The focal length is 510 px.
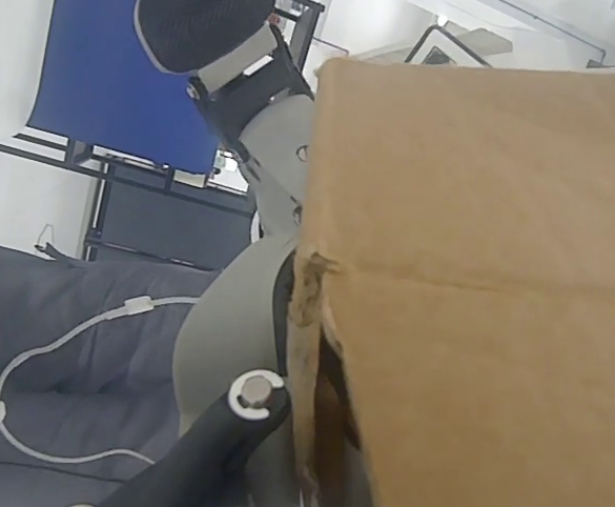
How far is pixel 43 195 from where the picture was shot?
10.117 feet

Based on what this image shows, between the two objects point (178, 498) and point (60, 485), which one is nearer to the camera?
point (178, 498)

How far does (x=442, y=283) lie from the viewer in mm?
76

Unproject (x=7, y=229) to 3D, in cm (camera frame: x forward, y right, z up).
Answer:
(255.2, -150.7, 11.9)

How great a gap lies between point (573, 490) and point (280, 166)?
0.185 m

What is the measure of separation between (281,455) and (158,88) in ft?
1.852

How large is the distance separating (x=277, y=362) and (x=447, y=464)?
54 millimetres

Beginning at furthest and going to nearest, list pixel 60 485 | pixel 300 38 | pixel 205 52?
pixel 300 38
pixel 60 485
pixel 205 52

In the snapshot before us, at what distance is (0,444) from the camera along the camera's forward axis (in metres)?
0.693

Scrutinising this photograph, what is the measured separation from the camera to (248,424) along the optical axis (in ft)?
0.274

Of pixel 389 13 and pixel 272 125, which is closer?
pixel 272 125

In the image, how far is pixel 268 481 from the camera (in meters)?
0.085

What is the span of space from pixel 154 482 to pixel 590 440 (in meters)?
0.063

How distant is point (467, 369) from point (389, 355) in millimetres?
11

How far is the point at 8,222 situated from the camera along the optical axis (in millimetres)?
2569

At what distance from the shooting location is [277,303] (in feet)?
0.375

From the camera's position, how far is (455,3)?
5223 mm

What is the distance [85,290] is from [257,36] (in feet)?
2.250

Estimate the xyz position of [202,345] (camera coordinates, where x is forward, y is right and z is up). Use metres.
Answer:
(0.115, -0.024, -0.021)

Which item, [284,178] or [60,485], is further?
[60,485]

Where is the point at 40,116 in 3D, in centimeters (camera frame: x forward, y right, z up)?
(53.1, -27.6, 14.2)

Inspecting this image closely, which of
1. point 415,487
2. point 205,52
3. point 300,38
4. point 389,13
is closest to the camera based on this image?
point 415,487

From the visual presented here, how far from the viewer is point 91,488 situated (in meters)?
0.704
